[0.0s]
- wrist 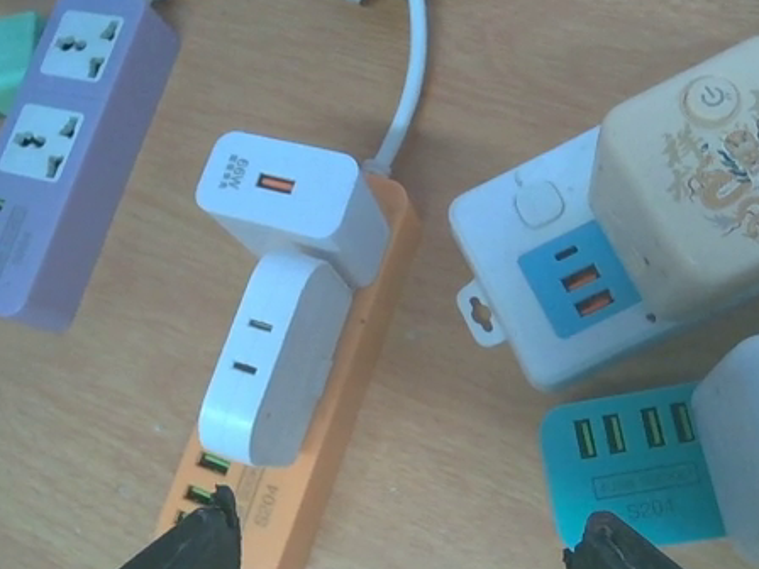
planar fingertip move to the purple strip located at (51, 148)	15.6 cm left; 1.0 cm up
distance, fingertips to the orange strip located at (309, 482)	14.5 cm
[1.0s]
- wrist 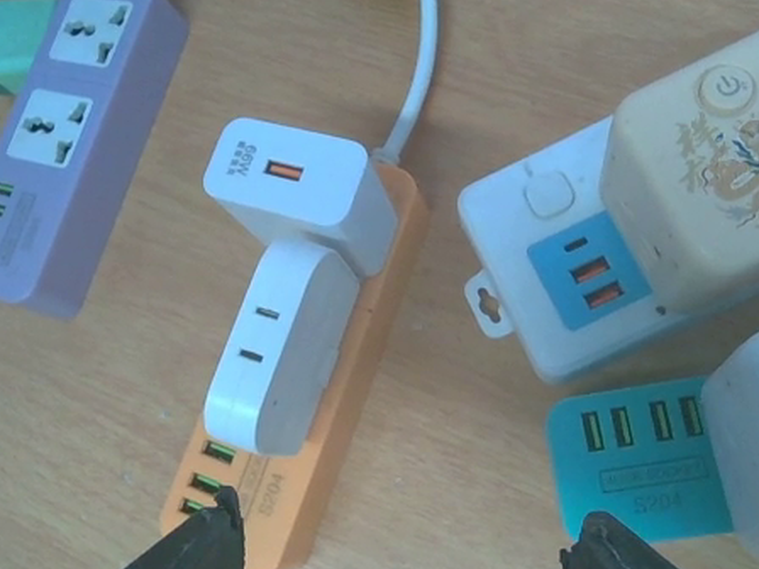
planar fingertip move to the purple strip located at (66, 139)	14.8 cm left; 1.4 cm up
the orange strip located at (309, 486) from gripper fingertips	14.4 cm
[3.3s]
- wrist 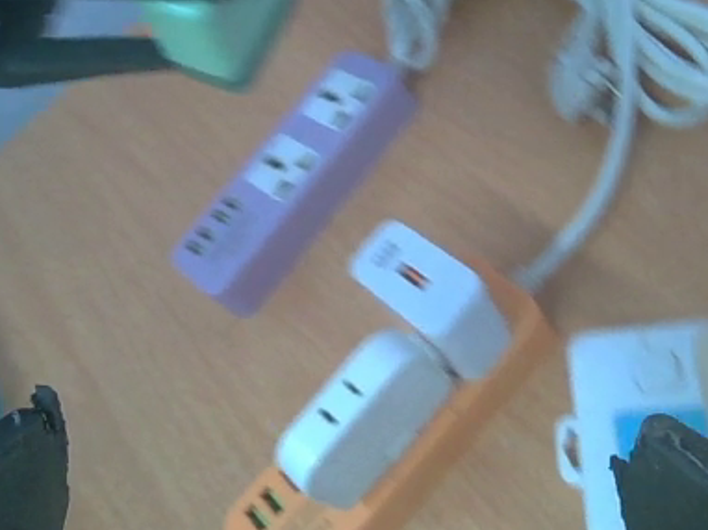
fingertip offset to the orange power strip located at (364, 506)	0.8 cm right; 16.0 cm down; 13.0 cm forward
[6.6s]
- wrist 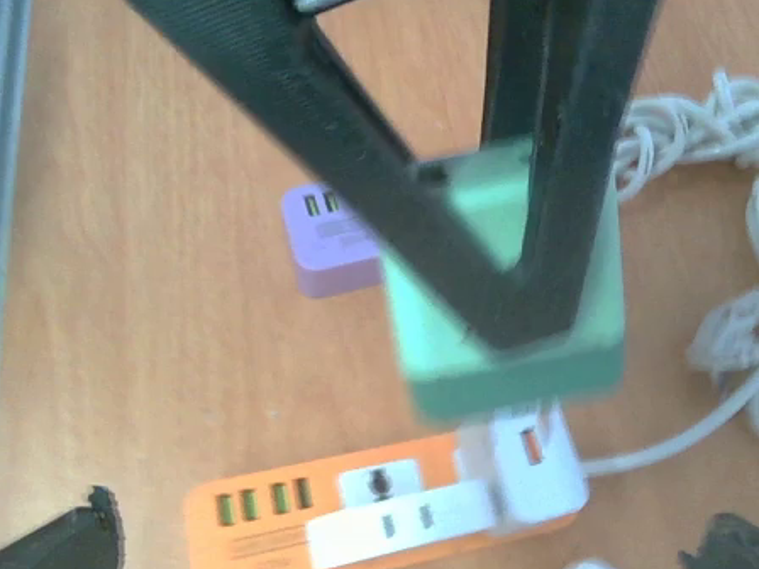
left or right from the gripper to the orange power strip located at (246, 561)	left
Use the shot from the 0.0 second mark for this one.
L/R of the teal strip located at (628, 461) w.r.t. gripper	right
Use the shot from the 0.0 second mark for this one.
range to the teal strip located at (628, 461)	21.3 cm
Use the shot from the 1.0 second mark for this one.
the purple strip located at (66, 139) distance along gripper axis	21.9 cm
